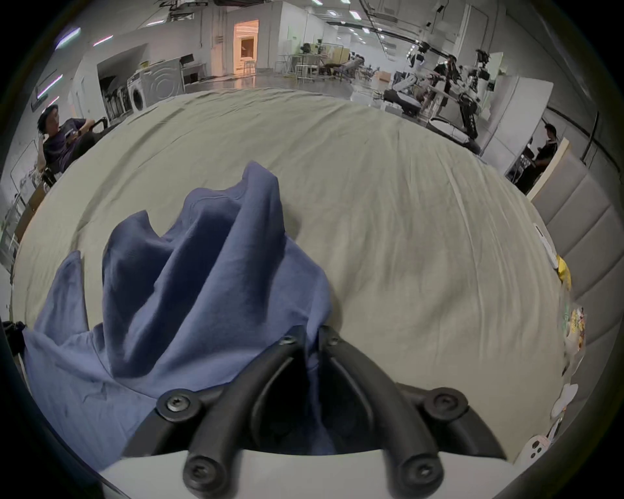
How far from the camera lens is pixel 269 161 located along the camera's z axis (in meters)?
0.199

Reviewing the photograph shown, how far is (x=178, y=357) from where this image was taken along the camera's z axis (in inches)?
3.03

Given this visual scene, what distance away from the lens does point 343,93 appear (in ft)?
9.242

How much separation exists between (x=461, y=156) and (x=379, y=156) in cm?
35.4

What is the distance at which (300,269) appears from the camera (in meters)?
0.125

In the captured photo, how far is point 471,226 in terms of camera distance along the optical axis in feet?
0.621

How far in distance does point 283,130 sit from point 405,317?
0.302 m

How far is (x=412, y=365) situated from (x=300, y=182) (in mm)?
191

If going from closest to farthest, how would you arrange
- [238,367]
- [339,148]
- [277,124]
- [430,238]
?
[238,367]
[430,238]
[339,148]
[277,124]

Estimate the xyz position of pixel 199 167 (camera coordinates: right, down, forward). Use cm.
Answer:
(-13.7, -10.1, 18.4)

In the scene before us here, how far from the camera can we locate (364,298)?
0.407 ft

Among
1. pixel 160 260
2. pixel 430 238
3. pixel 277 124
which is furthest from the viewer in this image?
pixel 277 124

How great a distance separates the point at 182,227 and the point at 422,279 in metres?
0.206

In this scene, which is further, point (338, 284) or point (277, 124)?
point (277, 124)

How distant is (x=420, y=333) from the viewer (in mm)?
113

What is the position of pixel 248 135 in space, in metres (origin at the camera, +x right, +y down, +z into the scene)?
(-0.097, -0.174, 0.237)

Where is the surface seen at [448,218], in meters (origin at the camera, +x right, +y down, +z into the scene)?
(0.170, -0.040, 0.188)

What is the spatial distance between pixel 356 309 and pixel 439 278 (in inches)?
3.51

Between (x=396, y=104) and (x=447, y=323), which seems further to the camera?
(x=396, y=104)

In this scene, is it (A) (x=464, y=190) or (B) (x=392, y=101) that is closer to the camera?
(A) (x=464, y=190)

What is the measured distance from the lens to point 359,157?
23.0 cm

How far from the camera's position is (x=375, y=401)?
4.5cm

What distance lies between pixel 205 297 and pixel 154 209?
13.5 cm
